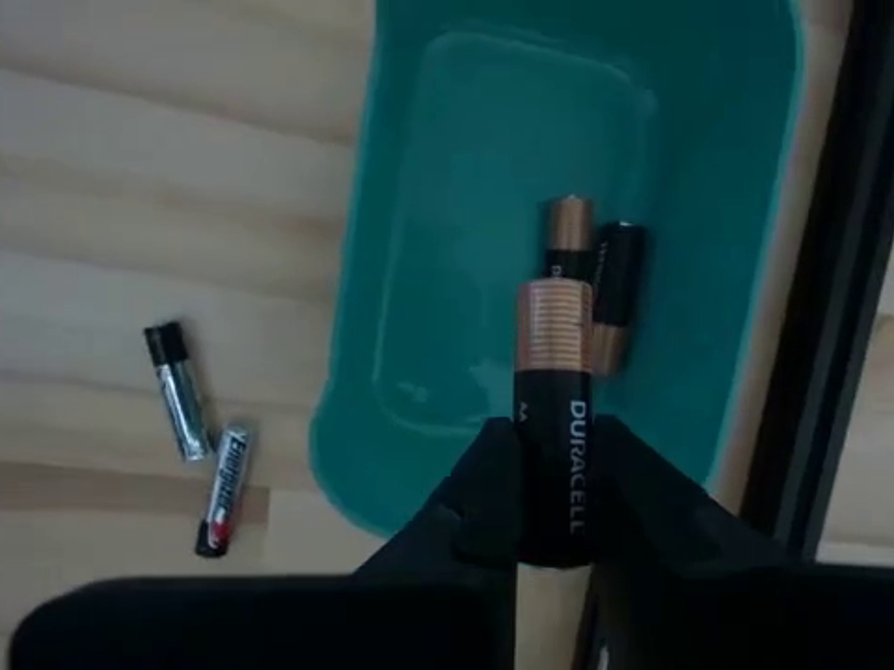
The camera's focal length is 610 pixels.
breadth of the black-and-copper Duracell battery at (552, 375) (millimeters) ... 12
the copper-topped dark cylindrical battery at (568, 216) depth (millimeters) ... 190
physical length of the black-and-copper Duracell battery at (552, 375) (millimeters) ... 47
